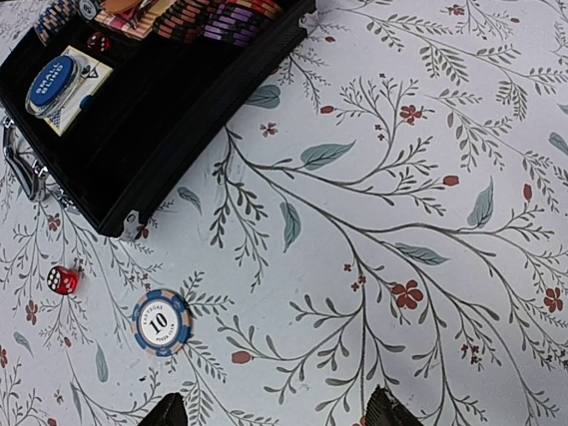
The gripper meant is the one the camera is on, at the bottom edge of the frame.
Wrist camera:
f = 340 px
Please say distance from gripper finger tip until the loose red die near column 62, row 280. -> 178 millimetres.
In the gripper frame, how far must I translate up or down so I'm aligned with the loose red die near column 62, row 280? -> Down by 25 millimetres.
